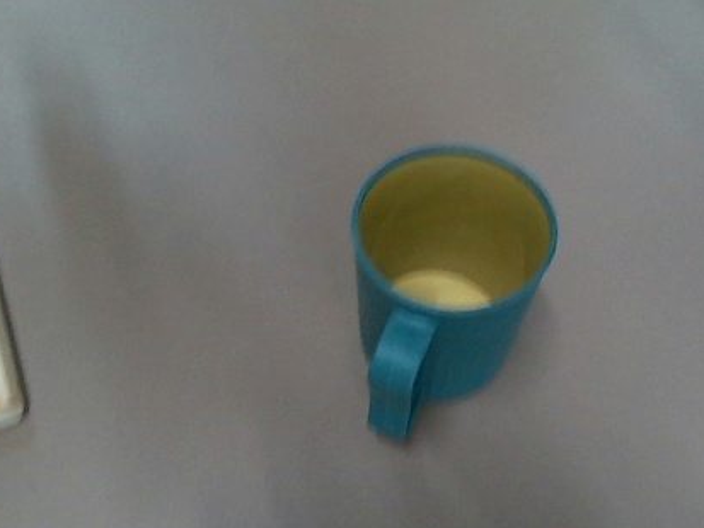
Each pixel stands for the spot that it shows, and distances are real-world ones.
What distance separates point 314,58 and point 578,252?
0.746 feet

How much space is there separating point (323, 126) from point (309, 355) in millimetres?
164

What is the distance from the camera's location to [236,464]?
0.304 metres

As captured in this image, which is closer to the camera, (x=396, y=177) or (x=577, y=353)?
(x=396, y=177)

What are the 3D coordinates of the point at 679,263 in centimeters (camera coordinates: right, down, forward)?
(18.5, -0.1, 36.3)

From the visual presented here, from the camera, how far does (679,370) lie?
325 mm

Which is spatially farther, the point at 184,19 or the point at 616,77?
the point at 184,19

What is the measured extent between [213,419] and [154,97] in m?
0.233

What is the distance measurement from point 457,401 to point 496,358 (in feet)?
0.114

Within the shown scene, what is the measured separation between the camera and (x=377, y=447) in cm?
30.7

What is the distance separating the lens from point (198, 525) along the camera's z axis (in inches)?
11.38

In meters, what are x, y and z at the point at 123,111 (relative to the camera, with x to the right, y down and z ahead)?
(-0.146, -0.097, 0.440)

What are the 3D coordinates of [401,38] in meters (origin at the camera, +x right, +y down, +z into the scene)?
(0.036, -0.161, 0.480)

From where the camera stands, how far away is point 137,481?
0.301 m

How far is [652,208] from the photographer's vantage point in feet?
1.265

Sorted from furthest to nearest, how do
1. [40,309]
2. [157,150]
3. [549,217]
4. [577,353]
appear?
[157,150]
[40,309]
[577,353]
[549,217]

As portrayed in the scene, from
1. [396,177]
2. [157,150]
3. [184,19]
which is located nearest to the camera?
[396,177]

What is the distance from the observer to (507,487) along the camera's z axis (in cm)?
29.4

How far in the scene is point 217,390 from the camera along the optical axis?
326 mm

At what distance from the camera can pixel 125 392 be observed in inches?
12.85

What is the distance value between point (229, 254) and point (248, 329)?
0.050 metres

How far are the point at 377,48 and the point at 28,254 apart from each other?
10.43 inches

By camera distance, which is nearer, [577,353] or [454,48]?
[577,353]
